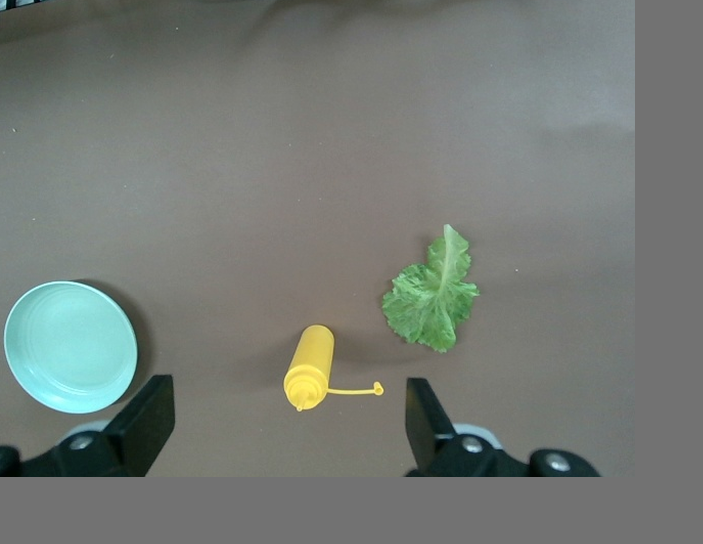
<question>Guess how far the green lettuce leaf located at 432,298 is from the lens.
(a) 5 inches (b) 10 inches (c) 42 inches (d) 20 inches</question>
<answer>d</answer>
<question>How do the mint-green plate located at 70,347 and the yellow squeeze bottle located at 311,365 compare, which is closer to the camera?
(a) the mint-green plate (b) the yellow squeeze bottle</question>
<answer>b</answer>
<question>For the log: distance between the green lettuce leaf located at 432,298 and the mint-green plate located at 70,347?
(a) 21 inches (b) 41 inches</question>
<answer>a</answer>
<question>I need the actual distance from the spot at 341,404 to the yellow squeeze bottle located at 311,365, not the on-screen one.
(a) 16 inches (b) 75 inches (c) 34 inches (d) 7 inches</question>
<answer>d</answer>
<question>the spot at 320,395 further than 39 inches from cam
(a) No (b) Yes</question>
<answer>a</answer>
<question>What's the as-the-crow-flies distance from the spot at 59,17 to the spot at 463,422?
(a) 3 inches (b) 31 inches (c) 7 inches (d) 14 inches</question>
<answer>b</answer>
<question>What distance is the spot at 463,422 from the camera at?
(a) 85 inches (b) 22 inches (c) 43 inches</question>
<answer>b</answer>
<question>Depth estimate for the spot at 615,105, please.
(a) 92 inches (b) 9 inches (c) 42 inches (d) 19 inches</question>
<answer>d</answer>
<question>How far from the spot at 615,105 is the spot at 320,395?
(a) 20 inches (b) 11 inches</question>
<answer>a</answer>
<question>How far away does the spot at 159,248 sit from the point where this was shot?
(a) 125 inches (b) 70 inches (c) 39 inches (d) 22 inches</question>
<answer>d</answer>
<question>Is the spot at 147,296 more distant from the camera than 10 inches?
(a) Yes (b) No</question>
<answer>a</answer>
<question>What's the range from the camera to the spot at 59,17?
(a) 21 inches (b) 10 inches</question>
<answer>a</answer>
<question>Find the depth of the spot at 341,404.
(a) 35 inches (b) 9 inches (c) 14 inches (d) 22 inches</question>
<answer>d</answer>
